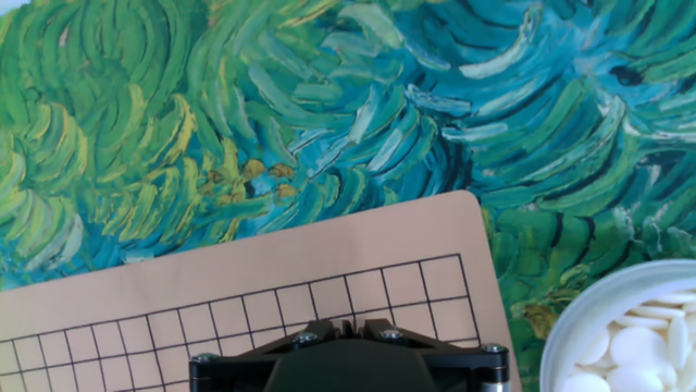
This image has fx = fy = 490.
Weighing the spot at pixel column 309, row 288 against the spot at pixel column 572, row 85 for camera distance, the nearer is the spot at pixel column 572, row 85.
